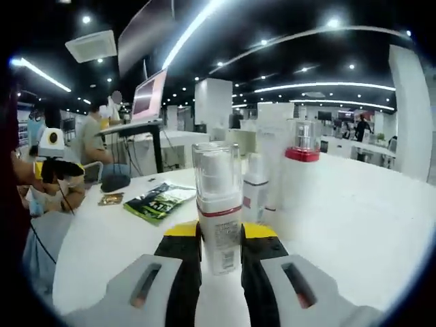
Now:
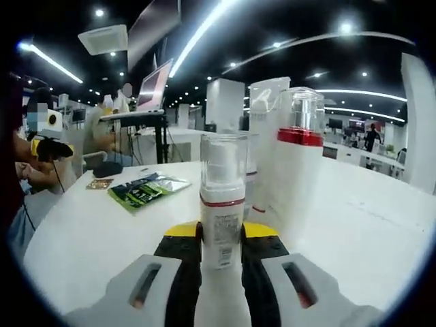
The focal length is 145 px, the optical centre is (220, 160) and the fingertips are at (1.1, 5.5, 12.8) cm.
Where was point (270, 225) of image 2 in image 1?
[272, 225]
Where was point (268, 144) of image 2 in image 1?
[275, 158]
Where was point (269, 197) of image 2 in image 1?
[280, 198]
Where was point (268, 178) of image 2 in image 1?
[278, 184]
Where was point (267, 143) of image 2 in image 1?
[274, 156]
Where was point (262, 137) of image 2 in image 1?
[269, 151]
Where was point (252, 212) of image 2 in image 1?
[265, 211]
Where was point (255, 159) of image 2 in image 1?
[266, 170]
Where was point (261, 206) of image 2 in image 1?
[272, 206]
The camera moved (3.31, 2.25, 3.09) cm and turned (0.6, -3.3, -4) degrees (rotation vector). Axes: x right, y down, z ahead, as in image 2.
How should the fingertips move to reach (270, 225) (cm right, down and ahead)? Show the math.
Match in image 1: (272, 225)
Lens distortion: too large to triangulate
Depth by eye ≈ 13.7 cm
Right of the camera ≈ 5.3 cm
Down from the camera ≈ 7.0 cm
From the fingertips = (right, down, depth) − fingertips = (5.3, 7.0, 13.7) − (1.1, 5.5, 12.8) = (4.2, 1.5, 0.9) cm
Would the fingertips close on that exact spot? maybe
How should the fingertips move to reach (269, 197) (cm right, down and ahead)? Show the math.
Match in image 1: (280, 198)
Lens distortion: too large to triangulate
Depth by eye ≈ 13.7 cm
Right of the camera ≈ 4.9 cm
Down from the camera ≈ 3.7 cm
From the fingertips = (right, down, depth) − fingertips = (4.9, 3.7, 13.7) − (1.1, 5.5, 12.8) = (3.8, -1.8, 0.9) cm
Would the fingertips close on that exact spot? maybe
